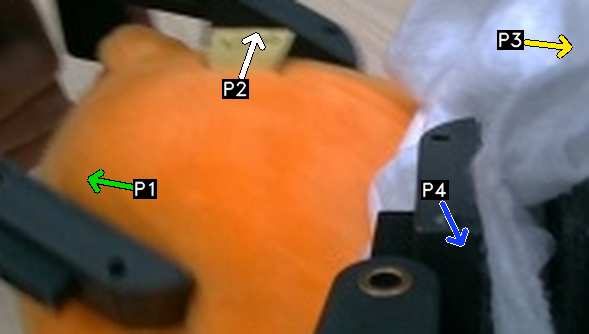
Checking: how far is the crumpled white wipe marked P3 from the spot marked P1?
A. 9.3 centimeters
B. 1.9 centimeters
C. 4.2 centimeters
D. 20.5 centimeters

A

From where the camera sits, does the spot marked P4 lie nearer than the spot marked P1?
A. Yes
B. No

A

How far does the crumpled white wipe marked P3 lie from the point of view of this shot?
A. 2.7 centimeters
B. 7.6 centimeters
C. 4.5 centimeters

B

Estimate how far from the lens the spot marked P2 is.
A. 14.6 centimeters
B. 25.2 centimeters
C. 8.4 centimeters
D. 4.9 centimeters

A

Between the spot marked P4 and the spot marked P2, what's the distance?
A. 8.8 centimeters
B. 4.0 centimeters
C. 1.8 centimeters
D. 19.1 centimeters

A

